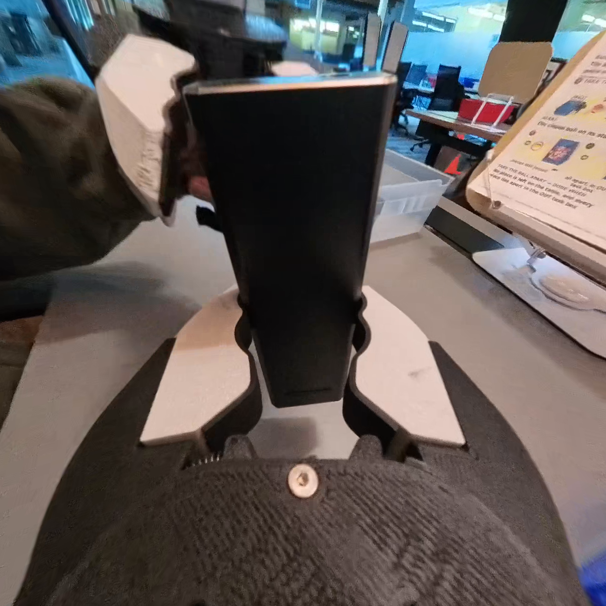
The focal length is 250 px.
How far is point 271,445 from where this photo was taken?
7.73 inches

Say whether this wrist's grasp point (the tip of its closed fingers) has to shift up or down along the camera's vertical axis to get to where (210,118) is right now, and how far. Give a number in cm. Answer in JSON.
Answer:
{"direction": "up", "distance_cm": 3.6}

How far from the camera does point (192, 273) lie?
0.330 m

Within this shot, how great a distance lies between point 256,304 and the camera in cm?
10.2

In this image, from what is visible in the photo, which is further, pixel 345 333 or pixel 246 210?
pixel 345 333

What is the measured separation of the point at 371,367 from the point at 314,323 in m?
0.038

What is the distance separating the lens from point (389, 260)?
405 mm

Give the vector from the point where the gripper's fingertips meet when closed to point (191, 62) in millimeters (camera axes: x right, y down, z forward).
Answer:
(-44, -88, -43)

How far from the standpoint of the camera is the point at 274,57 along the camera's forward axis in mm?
130

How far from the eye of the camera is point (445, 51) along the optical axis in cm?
470.4

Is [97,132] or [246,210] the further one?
[97,132]

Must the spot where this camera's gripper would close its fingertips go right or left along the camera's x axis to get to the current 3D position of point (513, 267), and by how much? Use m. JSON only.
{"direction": "right", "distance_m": 0.349}

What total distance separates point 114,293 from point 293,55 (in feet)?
0.942

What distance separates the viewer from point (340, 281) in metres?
0.099

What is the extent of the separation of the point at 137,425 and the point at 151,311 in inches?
9.78

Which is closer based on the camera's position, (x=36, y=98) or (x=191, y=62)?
(x=191, y=62)

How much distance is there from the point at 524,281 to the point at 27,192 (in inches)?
22.74

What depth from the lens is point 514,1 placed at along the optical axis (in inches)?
49.94

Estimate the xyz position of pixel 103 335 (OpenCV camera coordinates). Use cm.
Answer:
(-19.6, 3.2, 24.9)

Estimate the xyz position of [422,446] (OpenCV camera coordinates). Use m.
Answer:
(0.028, 0.034, 0.060)

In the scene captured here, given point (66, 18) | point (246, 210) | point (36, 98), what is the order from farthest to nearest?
point (66, 18)
point (36, 98)
point (246, 210)

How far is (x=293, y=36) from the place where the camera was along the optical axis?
15.082 feet

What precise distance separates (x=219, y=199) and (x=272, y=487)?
0.238 feet

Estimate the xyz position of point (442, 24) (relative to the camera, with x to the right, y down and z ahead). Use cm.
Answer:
(264.8, -531.1, 484.2)

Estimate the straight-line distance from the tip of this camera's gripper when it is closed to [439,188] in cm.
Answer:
39.0

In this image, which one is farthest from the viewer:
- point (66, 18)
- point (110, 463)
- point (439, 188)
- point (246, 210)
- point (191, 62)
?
point (66, 18)
